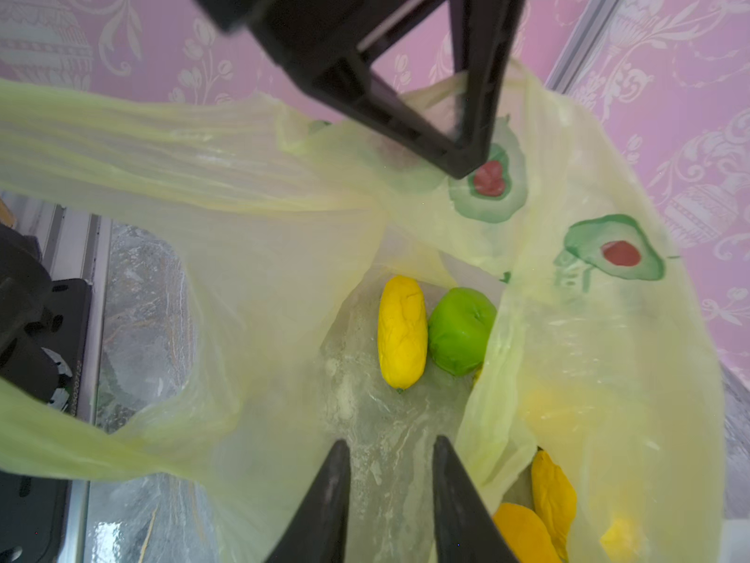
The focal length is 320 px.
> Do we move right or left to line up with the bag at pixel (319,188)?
Left.
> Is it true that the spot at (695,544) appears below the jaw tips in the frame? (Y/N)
Y.
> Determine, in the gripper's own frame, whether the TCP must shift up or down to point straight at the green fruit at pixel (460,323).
Down.
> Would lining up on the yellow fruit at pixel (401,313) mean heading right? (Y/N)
Y.
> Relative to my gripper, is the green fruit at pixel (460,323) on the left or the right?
Right.
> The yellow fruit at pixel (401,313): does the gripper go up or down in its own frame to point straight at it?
Down.
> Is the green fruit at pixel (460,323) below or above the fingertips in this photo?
Above.
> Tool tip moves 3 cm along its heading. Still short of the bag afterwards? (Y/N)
Y.
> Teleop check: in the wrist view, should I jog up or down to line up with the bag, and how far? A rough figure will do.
Up: 6 cm.
